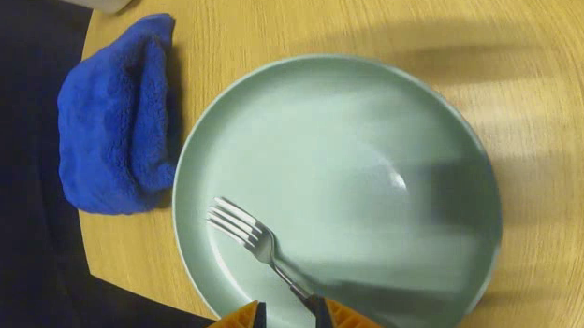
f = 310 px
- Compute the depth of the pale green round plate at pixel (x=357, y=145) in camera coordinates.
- Approximately 6.8 in
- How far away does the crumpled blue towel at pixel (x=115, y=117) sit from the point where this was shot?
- Approximately 7.9 in
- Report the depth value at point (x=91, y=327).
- Approximately 15.0 in
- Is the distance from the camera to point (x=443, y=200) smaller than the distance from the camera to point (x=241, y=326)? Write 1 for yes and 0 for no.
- 0
